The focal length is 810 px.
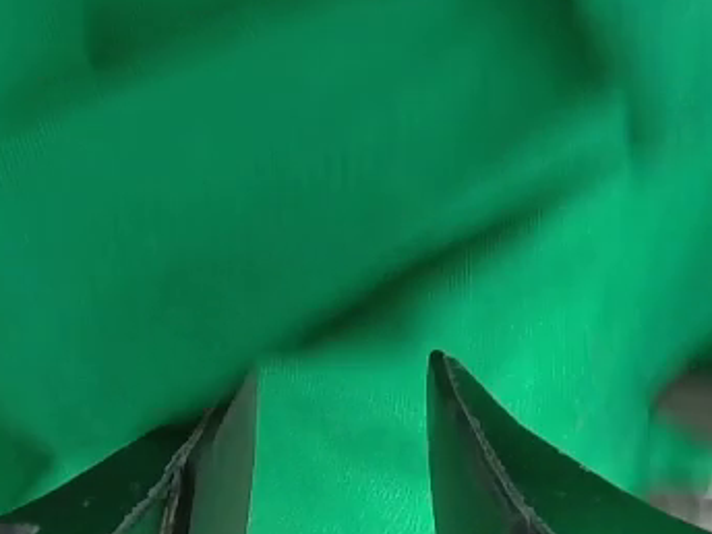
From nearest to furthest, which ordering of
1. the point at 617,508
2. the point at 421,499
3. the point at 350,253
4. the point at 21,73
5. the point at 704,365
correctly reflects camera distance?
the point at 617,508 → the point at 21,73 → the point at 350,253 → the point at 421,499 → the point at 704,365

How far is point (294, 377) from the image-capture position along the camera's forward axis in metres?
0.151

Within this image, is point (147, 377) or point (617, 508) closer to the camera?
point (617, 508)

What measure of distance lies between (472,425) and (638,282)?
0.292 ft

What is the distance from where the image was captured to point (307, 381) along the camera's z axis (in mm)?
153

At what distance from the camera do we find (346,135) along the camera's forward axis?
5.24 inches

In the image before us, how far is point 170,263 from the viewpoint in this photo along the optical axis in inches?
5.13

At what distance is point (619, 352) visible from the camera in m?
0.188

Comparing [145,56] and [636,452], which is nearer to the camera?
[145,56]

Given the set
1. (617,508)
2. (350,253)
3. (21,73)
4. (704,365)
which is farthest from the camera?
(704,365)

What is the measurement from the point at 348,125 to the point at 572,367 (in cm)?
8.3

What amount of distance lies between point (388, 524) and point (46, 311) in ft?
0.295

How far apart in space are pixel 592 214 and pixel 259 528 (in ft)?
0.300

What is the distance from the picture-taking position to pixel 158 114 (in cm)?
12.3

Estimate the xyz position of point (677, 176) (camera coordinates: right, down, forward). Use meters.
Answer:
(0.067, -0.019, 0.170)

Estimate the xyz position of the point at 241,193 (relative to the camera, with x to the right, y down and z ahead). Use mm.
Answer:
(-19, -12, 131)

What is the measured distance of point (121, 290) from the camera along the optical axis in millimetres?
128

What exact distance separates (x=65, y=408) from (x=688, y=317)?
0.142m

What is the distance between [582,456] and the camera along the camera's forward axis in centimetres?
19.8

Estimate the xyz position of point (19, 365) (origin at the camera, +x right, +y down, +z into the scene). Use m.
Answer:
(-0.053, 0.016, 0.127)

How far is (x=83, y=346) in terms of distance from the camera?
12.8cm

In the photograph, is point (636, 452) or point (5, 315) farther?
point (636, 452)

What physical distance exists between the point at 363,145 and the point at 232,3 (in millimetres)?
30
